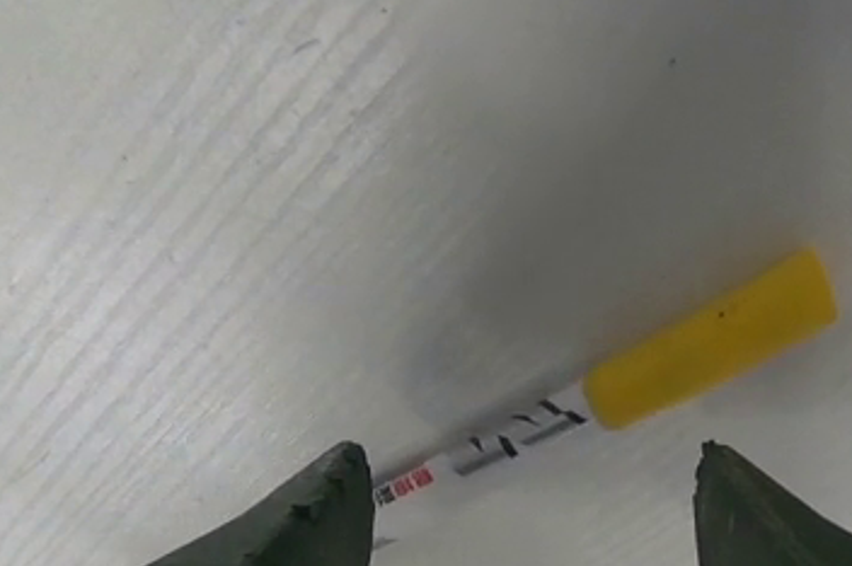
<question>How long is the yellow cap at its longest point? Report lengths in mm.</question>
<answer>It's about 43 mm long.</answer>
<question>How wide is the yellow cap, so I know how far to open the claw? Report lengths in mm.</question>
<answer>Roughly 11 mm.</answer>
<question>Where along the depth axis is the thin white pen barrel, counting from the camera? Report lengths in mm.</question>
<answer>Somewhere near 160 mm.</answer>
